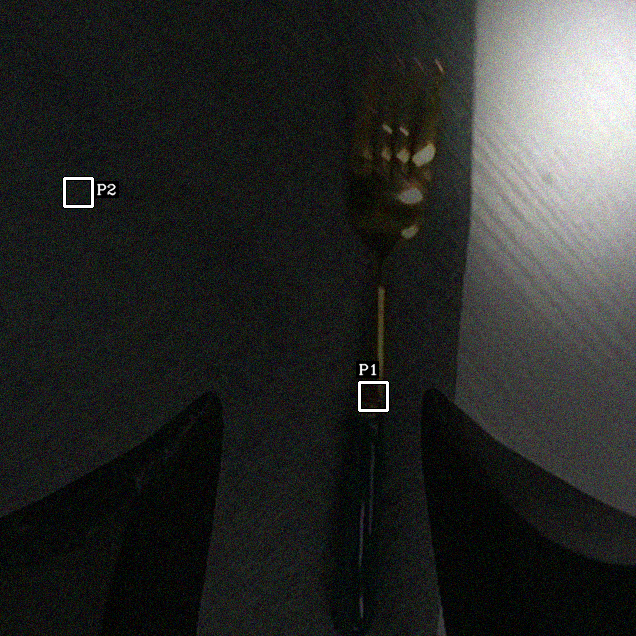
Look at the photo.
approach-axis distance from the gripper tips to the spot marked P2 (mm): 74
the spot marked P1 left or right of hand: right
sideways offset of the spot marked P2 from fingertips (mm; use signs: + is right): -72
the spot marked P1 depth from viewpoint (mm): 215
